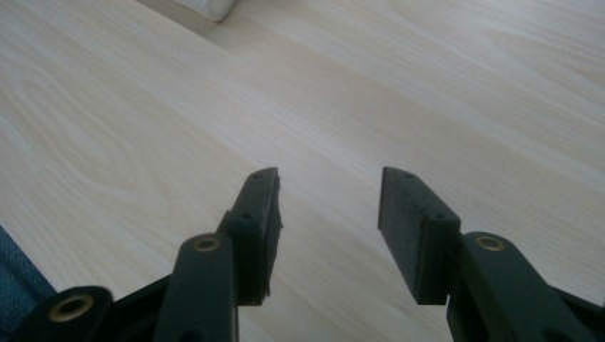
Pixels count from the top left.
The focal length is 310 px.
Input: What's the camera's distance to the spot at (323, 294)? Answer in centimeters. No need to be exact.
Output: It's 14 centimeters away.
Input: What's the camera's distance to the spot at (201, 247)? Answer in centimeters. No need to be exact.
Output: It's 7 centimeters away.
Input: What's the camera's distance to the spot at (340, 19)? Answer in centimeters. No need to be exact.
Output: It's 19 centimeters away.
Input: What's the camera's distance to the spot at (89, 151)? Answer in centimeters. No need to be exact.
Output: It's 18 centimeters away.
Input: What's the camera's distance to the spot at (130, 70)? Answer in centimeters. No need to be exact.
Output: It's 20 centimeters away.
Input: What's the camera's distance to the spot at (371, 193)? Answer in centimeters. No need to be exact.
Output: It's 15 centimeters away.
